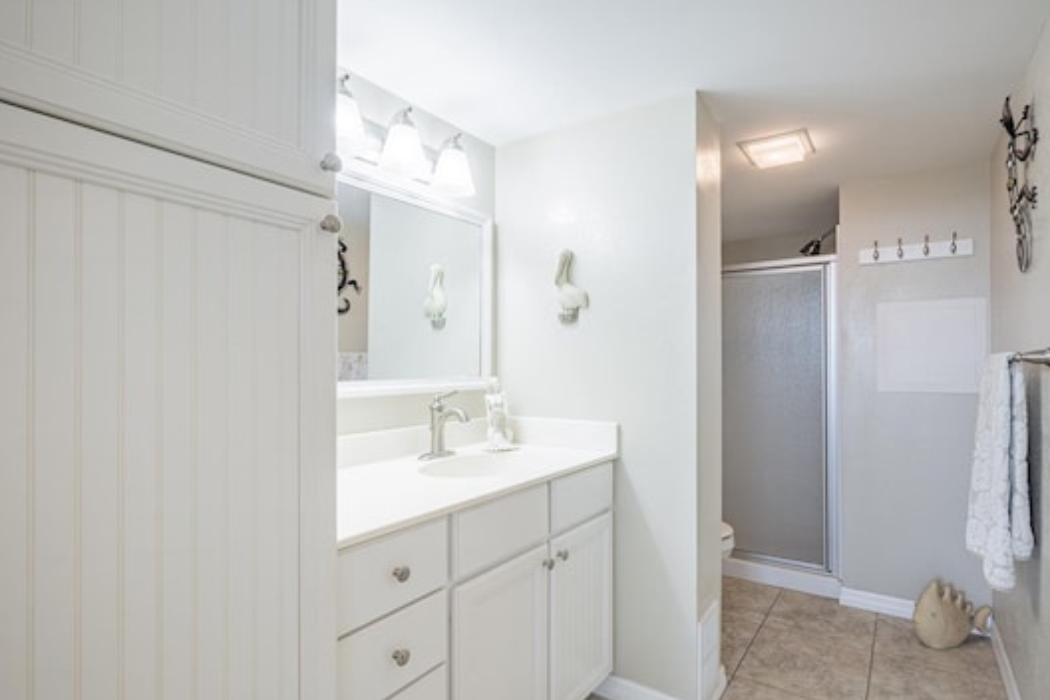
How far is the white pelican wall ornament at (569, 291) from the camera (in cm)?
207.0
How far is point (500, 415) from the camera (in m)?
2.105
